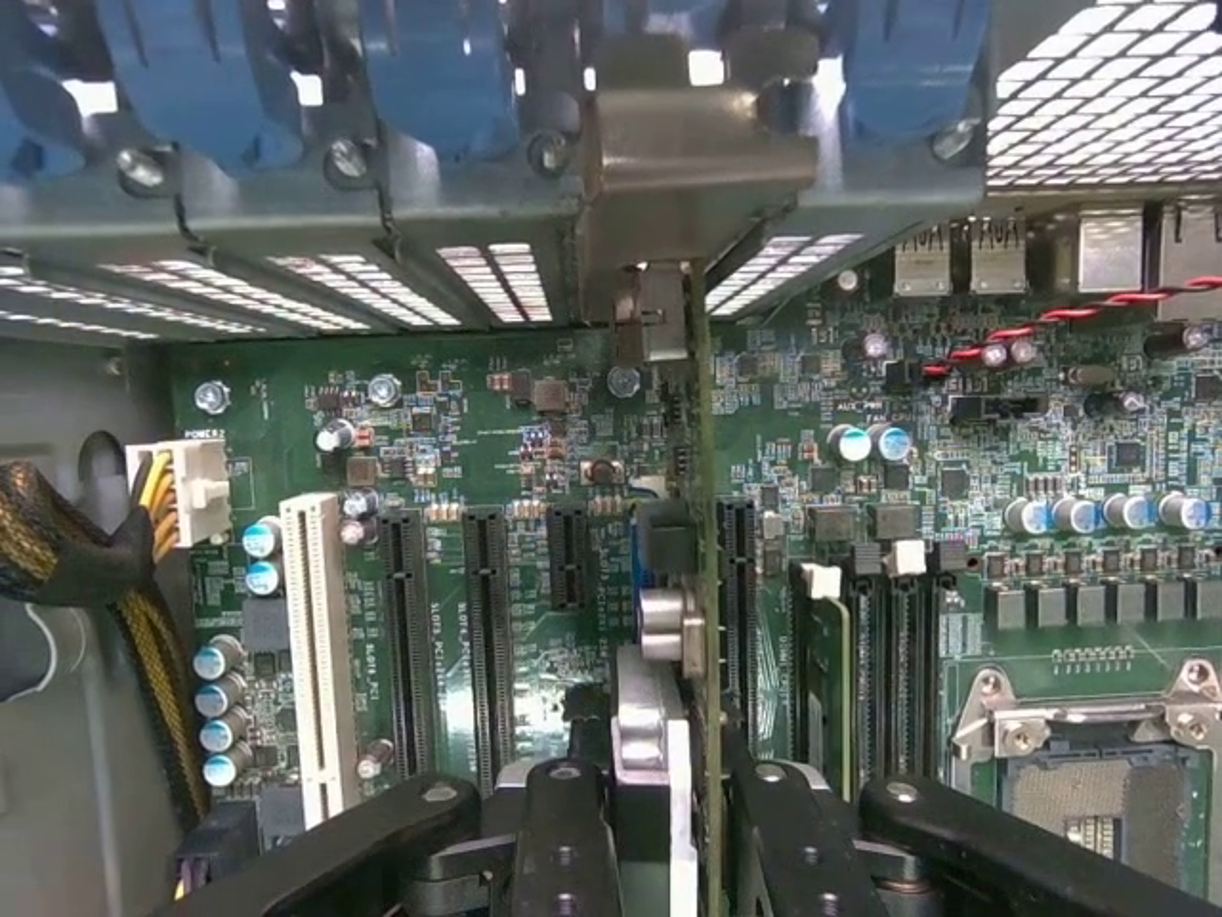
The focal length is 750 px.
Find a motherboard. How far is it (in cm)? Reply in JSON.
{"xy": [969, 558], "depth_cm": 19.3}
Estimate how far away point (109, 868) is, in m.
0.164
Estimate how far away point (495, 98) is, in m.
0.066
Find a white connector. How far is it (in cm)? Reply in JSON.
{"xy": [197, 459], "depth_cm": 16.9}
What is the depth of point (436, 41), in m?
0.061
